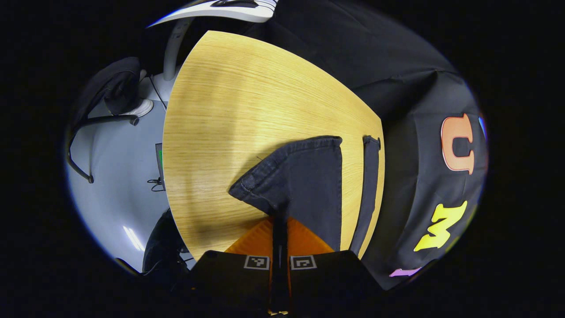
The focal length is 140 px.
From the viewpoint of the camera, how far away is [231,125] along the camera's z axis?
4.63 inches

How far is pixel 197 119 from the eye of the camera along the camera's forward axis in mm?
98

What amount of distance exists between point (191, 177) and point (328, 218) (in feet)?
0.666

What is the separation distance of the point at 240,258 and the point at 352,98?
0.389 meters

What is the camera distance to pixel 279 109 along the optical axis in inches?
5.91

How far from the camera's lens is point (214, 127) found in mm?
108

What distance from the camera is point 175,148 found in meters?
0.088

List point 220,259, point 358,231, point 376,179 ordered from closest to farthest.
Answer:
point 220,259 → point 358,231 → point 376,179

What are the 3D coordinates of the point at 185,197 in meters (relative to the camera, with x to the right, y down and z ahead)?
(-0.078, 0.033, 0.093)

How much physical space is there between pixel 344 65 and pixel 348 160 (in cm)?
58.4

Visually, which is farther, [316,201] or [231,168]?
[316,201]

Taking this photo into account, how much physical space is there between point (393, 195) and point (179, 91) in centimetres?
79.1

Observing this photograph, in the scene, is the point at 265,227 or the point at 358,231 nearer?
the point at 265,227

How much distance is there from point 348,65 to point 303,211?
0.715 metres

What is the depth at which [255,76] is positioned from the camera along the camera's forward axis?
0.425 ft

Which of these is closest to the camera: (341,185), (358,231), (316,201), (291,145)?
(291,145)

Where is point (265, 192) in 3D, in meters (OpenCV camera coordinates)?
(-0.015, 0.034, 0.135)

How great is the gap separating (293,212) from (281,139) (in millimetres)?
97

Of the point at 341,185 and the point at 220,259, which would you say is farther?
the point at 341,185

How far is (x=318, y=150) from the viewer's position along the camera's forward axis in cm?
18.3

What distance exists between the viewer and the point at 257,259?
2.63 inches

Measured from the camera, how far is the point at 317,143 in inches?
7.06

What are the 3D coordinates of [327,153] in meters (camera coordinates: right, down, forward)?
(0.067, -0.013, 0.195)
